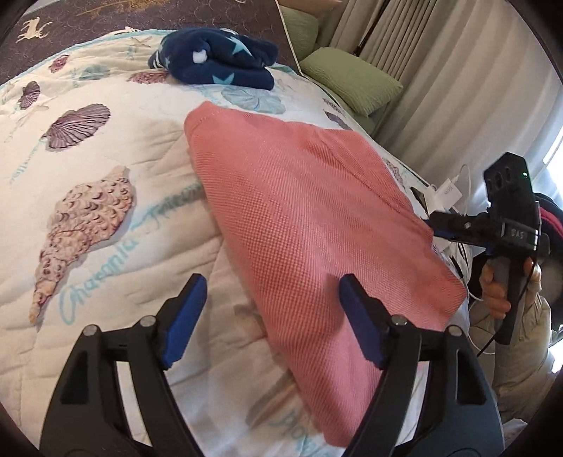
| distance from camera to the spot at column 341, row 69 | 81.7 cm |
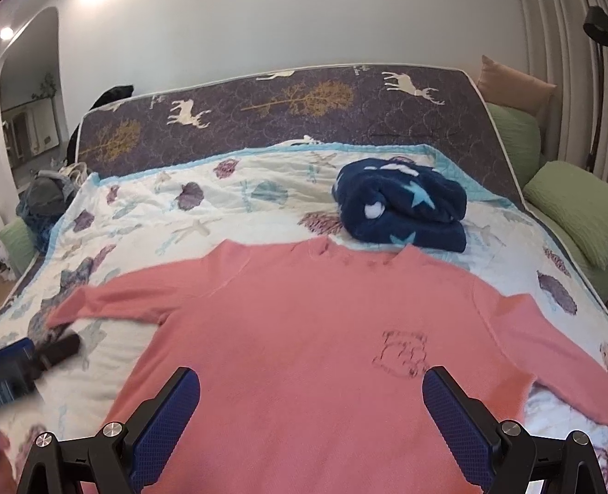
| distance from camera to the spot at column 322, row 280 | 32.6 cm |
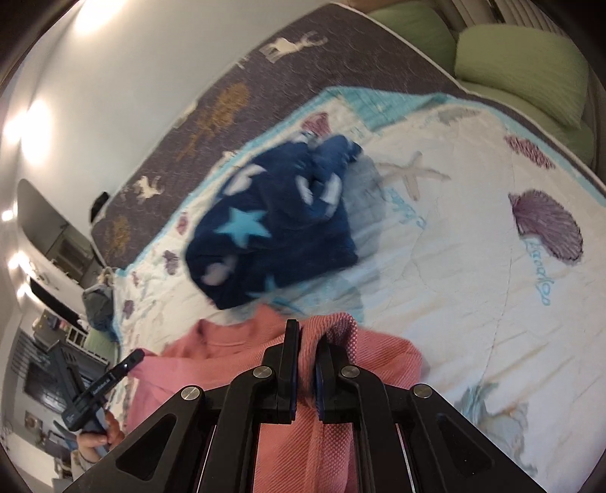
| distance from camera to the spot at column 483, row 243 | 16.5 cm |
